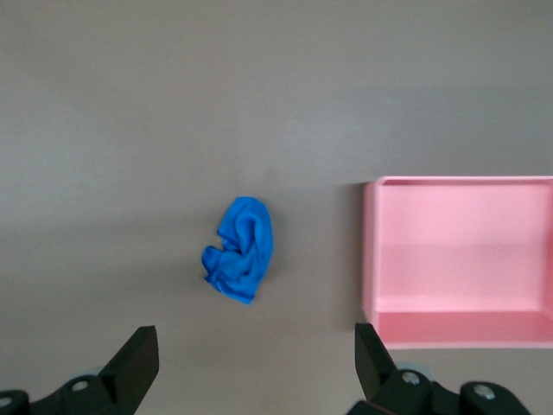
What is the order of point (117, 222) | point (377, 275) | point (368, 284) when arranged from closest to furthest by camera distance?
point (377, 275), point (368, 284), point (117, 222)

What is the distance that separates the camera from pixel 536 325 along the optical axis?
0.514 m

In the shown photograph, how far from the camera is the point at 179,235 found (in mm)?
545

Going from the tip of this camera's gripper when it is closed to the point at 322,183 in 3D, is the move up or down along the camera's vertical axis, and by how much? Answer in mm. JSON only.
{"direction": "up", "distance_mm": 100}

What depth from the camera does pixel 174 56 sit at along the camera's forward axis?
0.513m

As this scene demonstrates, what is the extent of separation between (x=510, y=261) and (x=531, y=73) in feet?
0.979

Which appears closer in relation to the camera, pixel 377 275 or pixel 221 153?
pixel 377 275

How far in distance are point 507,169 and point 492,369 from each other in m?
0.340

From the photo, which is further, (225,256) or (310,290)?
(310,290)

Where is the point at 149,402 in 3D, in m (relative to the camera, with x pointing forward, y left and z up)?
(0.577, 0.224, -0.337)

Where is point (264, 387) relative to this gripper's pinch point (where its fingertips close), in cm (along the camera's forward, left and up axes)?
(41.0, 1.3, -24.9)

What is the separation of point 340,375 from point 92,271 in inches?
17.90

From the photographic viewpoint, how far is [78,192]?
536 millimetres

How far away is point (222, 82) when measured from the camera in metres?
0.517

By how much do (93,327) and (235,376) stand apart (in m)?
0.255

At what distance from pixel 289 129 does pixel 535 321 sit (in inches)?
19.55

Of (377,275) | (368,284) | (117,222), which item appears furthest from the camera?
(117,222)

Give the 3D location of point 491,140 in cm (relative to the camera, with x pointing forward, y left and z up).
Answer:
(52.4, -33.6, 10.8)

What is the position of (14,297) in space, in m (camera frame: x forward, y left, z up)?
(0.556, 0.444, -0.149)

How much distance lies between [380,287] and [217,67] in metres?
0.439

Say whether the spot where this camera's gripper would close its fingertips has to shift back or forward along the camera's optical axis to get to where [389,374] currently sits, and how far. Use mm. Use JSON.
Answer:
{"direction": "back", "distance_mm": 52}

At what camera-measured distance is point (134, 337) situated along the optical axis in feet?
0.446

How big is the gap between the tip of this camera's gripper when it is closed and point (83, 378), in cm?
7.8

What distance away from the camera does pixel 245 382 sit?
57.3 cm

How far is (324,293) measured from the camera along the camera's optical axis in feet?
1.821

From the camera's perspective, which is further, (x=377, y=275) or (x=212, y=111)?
(x=212, y=111)

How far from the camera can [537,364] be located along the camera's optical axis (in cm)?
56.6
